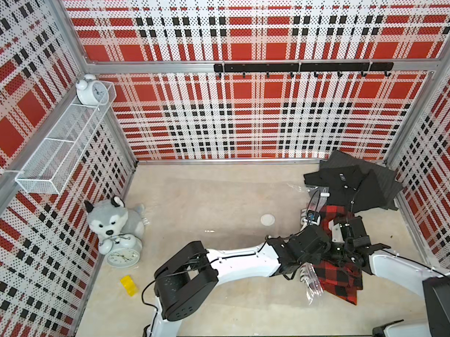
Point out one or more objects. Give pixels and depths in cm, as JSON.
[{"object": "black folded shirt", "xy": [355, 183], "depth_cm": 111.2}, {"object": "white alarm clock on shelf", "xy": [92, 91], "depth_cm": 81.0}, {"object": "black hook rail", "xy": [363, 67], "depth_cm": 89.9}, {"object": "white wire shelf basket", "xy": [47, 170], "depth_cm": 69.6}, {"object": "yellow small block", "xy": [130, 287], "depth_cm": 84.0}, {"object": "husky plush toy", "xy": [110, 218], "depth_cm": 82.4}]
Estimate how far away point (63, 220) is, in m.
0.82
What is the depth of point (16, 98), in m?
0.66
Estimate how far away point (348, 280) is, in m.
0.84
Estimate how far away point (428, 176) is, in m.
1.02
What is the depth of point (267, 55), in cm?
91.4
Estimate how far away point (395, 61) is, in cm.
91.4
